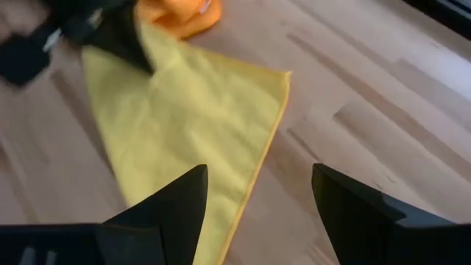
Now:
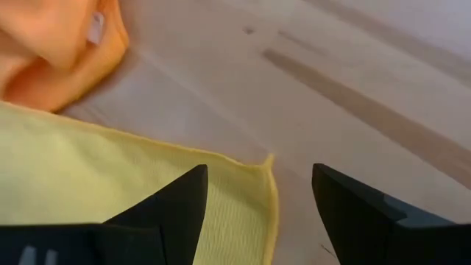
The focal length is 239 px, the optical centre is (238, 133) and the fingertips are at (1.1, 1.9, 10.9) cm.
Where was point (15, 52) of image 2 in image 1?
[159, 6]
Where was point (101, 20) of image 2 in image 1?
[209, 2]
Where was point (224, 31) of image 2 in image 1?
[270, 21]
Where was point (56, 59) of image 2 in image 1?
[182, 15]
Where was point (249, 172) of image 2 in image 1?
[275, 75]
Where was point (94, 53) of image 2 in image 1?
[201, 17]
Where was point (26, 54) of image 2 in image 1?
[165, 9]
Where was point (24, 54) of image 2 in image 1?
[164, 8]
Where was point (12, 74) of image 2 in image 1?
[155, 17]
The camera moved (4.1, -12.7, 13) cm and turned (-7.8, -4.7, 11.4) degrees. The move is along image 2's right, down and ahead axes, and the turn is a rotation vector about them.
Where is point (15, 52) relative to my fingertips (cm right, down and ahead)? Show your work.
Match in image 1: (159, 6)
Lens distortion: small
Corrected for the turn = (159, 6) rotated by (7.8, 4.7, -11.4) degrees = (147, -17)
Disparity in x = 147 - 15 = 132 px
Pixels from centre = 147 - 238 = -91 px
Depth = (focal length * move right - pixels from centre * move ahead) / disparity = (239 * 4.1 - (-91) * 13) / 132 = (979.9 - (-1183)) / 132 = 2162.9 / 132 = 16.4 cm
Right of the camera ~ -15.5 cm
Down from the camera ~ -5.6 cm
Offset = (right, down, depth) - fingertips = (-15.5, -5.6, 16.4) - (1.1, 1.9, 10.9) = (-16.6, -7.5, 5.5) cm
Between the fingers? no
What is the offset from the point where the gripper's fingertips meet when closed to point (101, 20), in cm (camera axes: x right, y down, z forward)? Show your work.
Match in image 1: (209, 2)
Lens distortion: small
Corrected for the turn = (209, 2) rotated by (7.8, 4.7, -11.4) degrees = (196, -35)
Disparity in x = 196 - 101 = 95 px
Pixels from centre = 196 - 238 = -42 px
Depth = (focal length * move right - pixels from centre * move ahead) / disparity = (239 * 4.1 - (-42) * 13) / 95 = (979.9 - (-546)) / 95 = 1525.9 / 95 = 16.1 cm
Right of the camera ~ -9.4 cm
Down from the camera ~ -7.7 cm
Offset = (right, down, depth) - fingertips = (-9.4, -7.7, 16.1) - (1.1, 1.9, 10.9) = (-10.5, -9.6, 5.2) cm
Between the fingers? no
